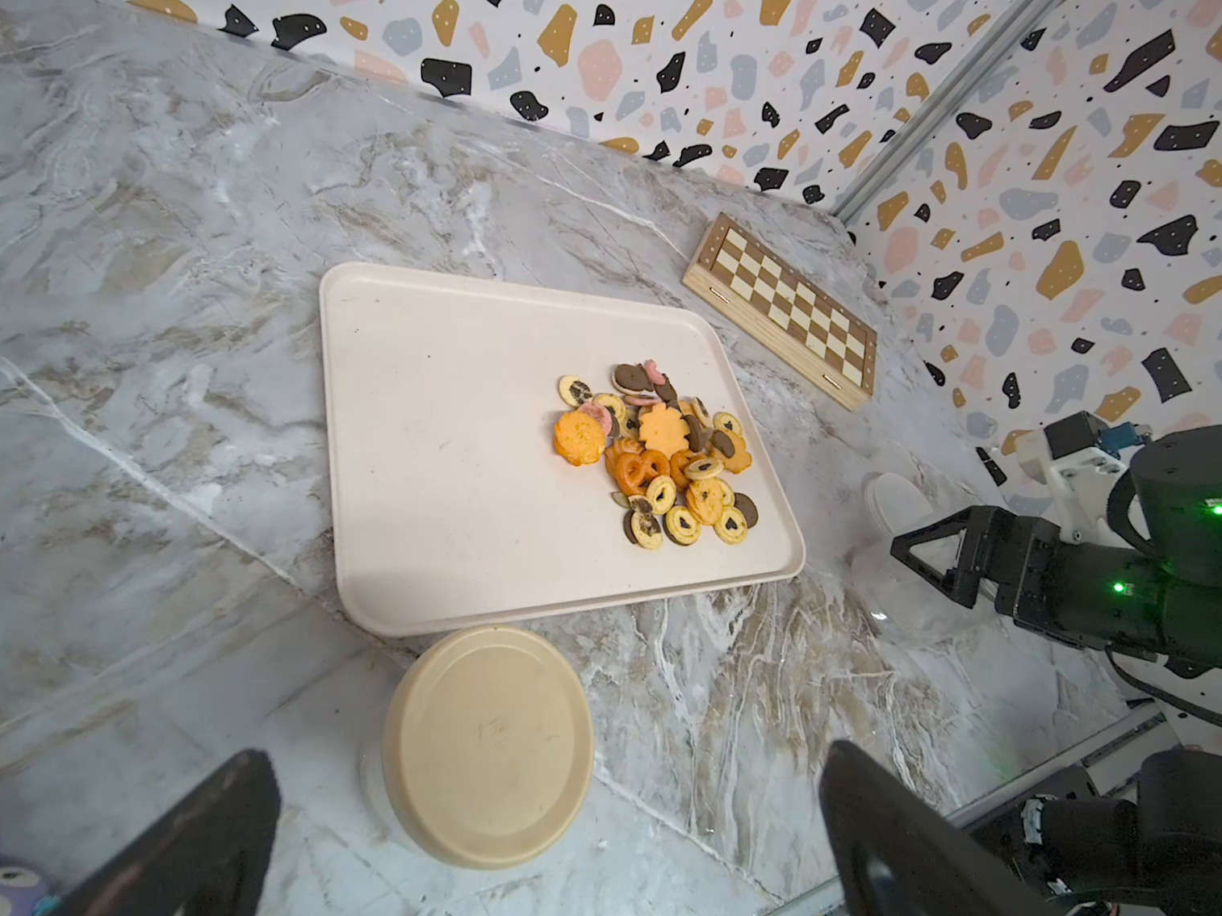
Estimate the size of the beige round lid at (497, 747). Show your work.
Physical span: about 8.1 cm
Edge pixels: (384, 740), (592, 753)
Span in pixels = sqrt((592 - 384)^2 + (753 - 740)^2) = 208 px
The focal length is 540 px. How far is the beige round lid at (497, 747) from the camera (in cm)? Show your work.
Depth = focal length * physical span / span in pixels = 540 * 8.1 / 208 = 21.0 cm
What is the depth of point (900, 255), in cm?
82.7
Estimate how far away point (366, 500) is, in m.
0.337
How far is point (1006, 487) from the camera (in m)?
0.710
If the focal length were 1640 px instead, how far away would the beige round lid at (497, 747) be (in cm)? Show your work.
Depth = focal length * physical span / span in pixels = 1640 * 8.1 / 208 = 63.9 cm
